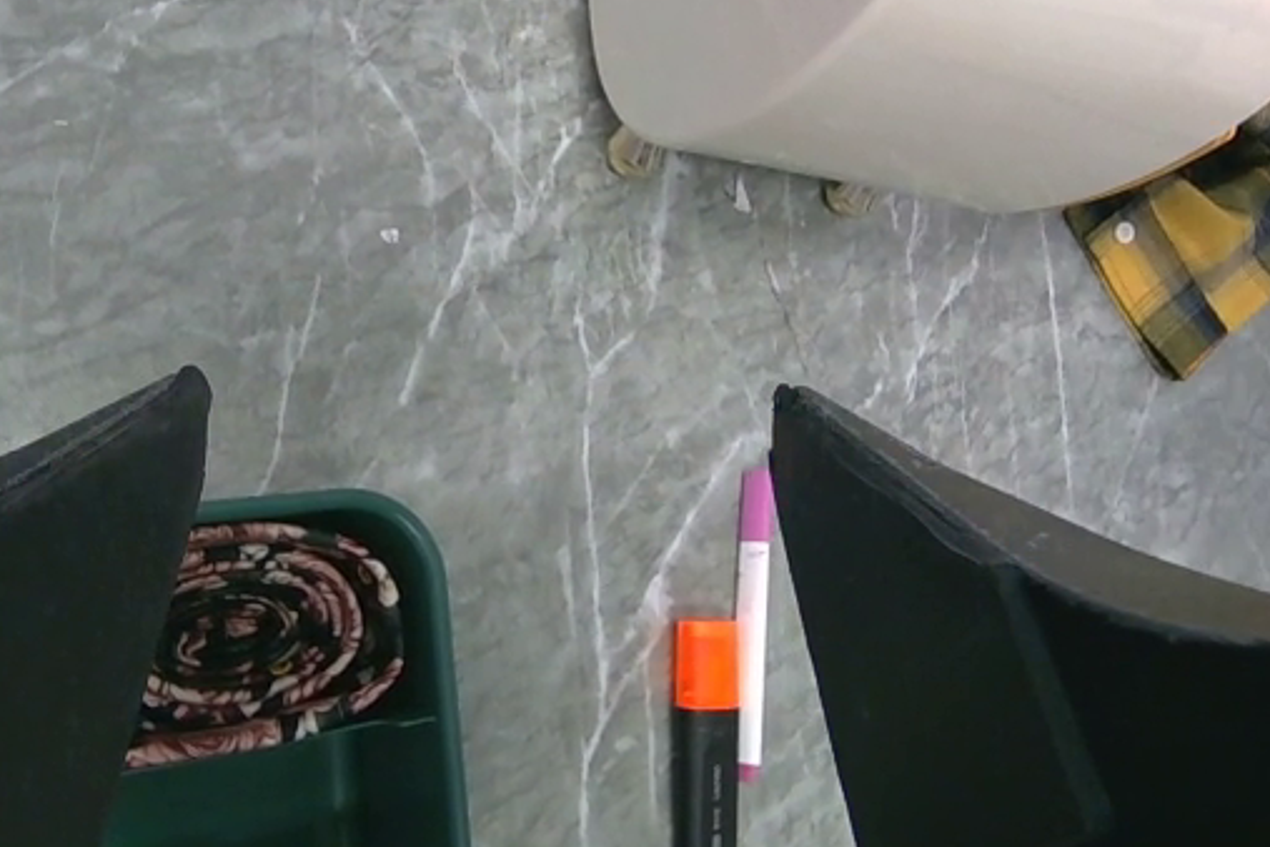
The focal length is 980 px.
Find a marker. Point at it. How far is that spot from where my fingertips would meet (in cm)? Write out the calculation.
Where the fingertips would meet: pixel (486, 403), depth ≈ 14.9 cm
Marker: pixel (755, 645), depth ≈ 39.9 cm
Forward = object depth - fingertip depth = 39.9 - 14.9 = 25.0 cm
Right of the fingertips ≈ 10.0 cm
Down from the fingertips ≈ 12.9 cm
Distance = √(forward² + right² + down²) = √(25.0² + 10.0² + 12.9²) = 29.9 cm
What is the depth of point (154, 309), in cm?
34.2
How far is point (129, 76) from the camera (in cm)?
35.9
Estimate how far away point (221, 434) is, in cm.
34.1
